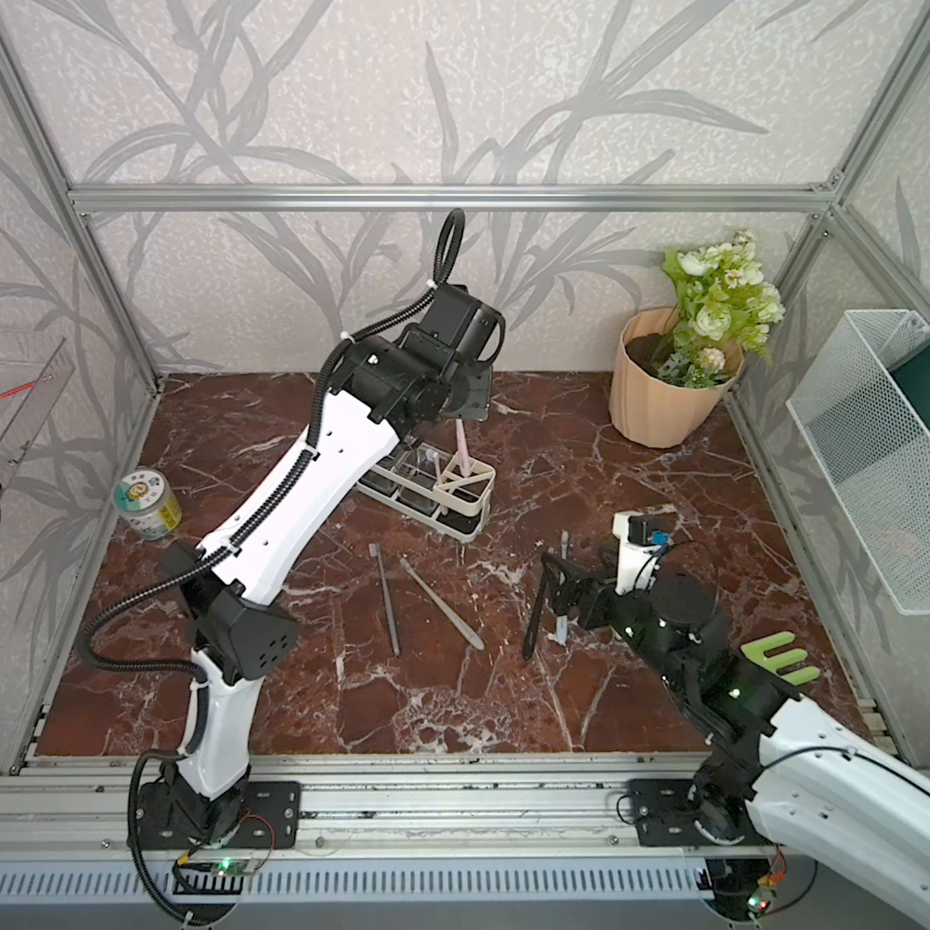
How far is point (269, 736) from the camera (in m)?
0.812
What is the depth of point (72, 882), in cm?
71.2
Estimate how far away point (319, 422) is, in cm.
50.8
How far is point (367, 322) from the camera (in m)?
1.182
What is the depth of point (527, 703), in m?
0.837
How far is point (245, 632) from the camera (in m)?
0.471
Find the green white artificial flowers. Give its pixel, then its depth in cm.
(725, 310), 93.3 cm
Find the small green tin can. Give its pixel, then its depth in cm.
(143, 498), 95.4 cm
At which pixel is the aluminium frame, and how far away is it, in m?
(690, 195), 0.976 m
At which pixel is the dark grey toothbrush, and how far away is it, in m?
(373, 551), 0.980 m
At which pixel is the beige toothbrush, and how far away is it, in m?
(468, 631), 0.891 m
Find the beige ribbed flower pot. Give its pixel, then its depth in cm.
(647, 408), 102.5 cm
